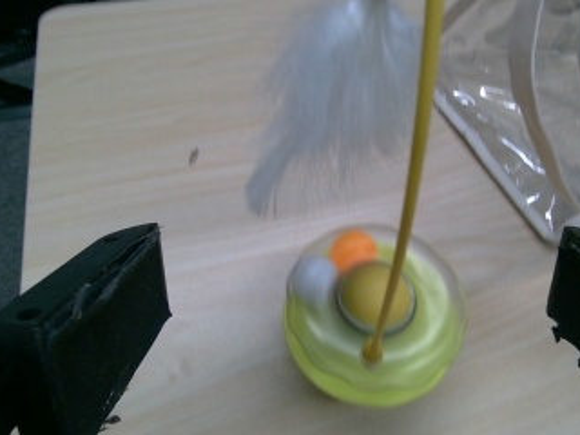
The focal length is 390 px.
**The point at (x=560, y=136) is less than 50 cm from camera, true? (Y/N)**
Y

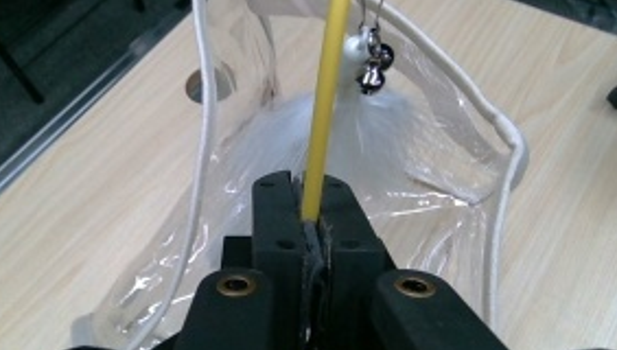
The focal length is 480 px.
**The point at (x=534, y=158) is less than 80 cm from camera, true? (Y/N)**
Y

